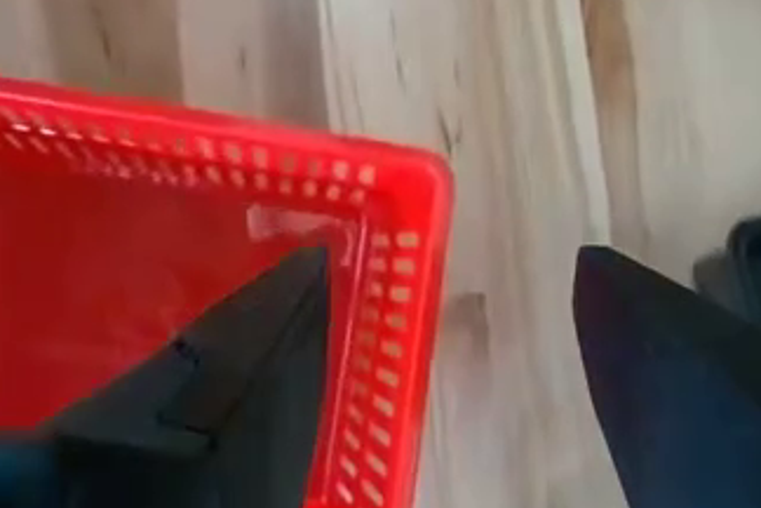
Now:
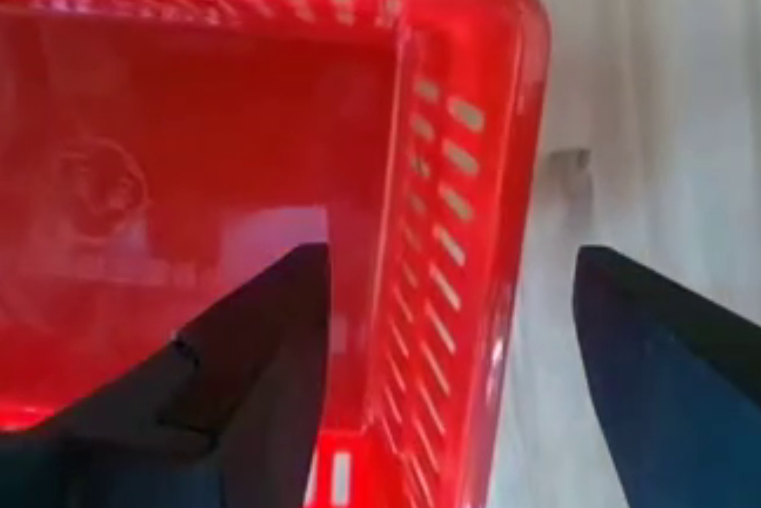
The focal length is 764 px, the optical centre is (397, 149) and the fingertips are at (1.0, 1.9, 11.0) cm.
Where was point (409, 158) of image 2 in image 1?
[367, 288]
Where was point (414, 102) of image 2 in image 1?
[372, 250]
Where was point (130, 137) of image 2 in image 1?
[179, 270]
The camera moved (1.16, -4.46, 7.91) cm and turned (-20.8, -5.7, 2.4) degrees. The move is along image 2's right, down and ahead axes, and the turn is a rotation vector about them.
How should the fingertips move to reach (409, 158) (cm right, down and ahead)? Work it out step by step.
In image 1: (367, 288)
Lens distortion: small
Without the rotation = (367, 288) rotated by (20.8, 5.7, -2.4) degrees = (444, 7)
Disparity in y = 7 − 158 = -151 px
Pixels from centre = 7 − 149 = -142 px
Depth = (focal length × move down − pixels from centre × move ahead) ÷ disparity = (764 × (-4.46) − (-142) × 7.91) ÷ (-151) = (-3407.44 − (-1123.22)) ÷ (-151) = -2284.22 ÷ (-151) = 15.1 cm
Right of the camera = (x − centre x) × depth ÷ focal length = (409 − 397) × 15.1 ÷ 764 = 0.2 cm
Down from the camera = (y − centre y) × depth ÷ focal length = (158 − 149) × 15.1 ÷ 764 = 0.2 cm
Offset = (right, down, depth) − fingertips = (0.2, 0.2, 15.1) − (1.0, 1.9, 11.0) = (-0.8, -1.7, 4.1) cm
If I closed now, would that point be between the fingertips? no
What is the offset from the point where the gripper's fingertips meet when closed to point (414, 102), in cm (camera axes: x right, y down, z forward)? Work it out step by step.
In image 1: (372, 250)
Lens distortion: small
Without the rotation = (372, 250) rotated by (20.8, 5.7, -2.4) degrees = (448, -32)
Disparity in y = -32 − 102 = -134 px
Pixels from centre = -32 − 149 = -181 px
Depth = (focal length × move down − pixels from centre × move ahead) ÷ disparity = (764 × (-4.46) − (-181) × 7.91) ÷ (-134) = (-3407.44 − (-1431.71)) ÷ (-134) = -1975.73 ÷ (-134) = 14.7 cm
Right of the camera = (x − centre x) × depth ÷ focal length = (414 − 397) × 14.7 ÷ 764 = 0.3 cm
Down from the camera = (y − centre y) × depth ÷ focal length = (102 − 149) × 14.7 ÷ 764 = -0.9 cm
Offset = (right, down, depth) − fingertips = (0.3, -0.9, 14.7) − (1.0, 1.9, 11.0) = (-0.7, -2.8, 3.7) cm
If I closed now, would that point be between the fingertips? no
